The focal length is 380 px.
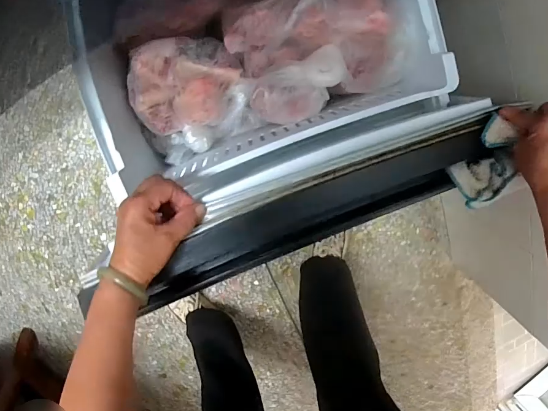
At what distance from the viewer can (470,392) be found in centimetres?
121.8

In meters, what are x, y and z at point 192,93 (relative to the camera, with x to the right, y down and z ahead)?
(-0.111, -0.143, 0.464)

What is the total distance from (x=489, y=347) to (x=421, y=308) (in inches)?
15.41

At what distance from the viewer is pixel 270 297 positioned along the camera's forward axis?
101.5cm

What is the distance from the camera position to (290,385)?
111.9 centimetres

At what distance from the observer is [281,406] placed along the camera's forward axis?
44.55 inches

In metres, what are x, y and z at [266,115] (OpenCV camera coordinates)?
(-0.013, -0.116, 0.486)

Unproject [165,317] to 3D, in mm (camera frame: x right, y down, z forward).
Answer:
(-323, 300, 1010)

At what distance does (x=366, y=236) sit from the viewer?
38.33 inches

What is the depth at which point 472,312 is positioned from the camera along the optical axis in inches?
43.33

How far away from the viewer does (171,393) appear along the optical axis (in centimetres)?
108.1

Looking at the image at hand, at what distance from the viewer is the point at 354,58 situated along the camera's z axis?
1.442 ft

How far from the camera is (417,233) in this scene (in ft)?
3.249
